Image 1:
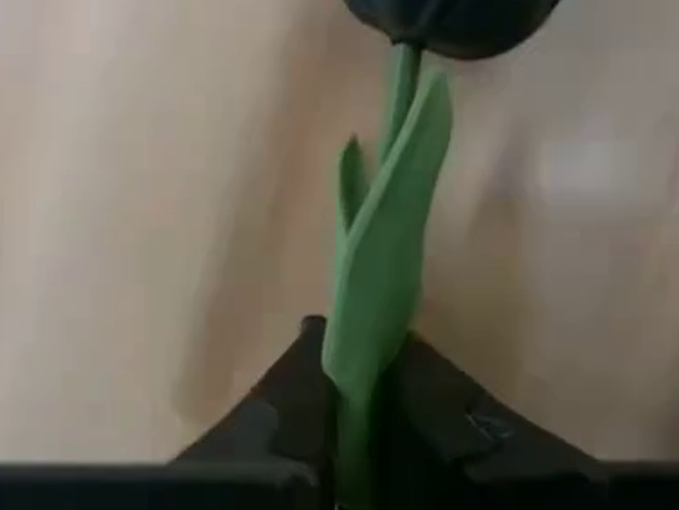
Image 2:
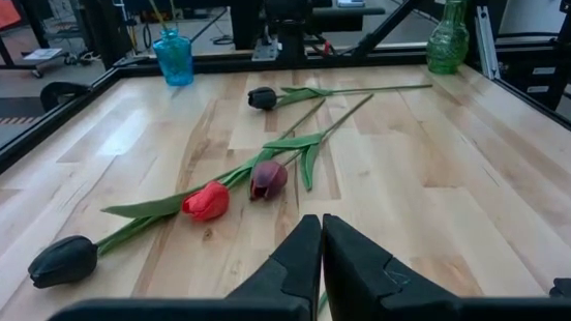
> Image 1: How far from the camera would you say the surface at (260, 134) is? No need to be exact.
Approx. 11 cm.
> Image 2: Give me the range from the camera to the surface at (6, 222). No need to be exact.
Approx. 33 cm.
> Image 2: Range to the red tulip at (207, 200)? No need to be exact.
Approx. 31 cm.
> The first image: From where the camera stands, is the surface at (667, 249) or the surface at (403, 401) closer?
The surface at (403, 401).
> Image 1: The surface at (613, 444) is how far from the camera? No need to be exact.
Approx. 12 cm.
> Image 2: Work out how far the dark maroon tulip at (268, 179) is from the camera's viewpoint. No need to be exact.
Approx. 34 cm.
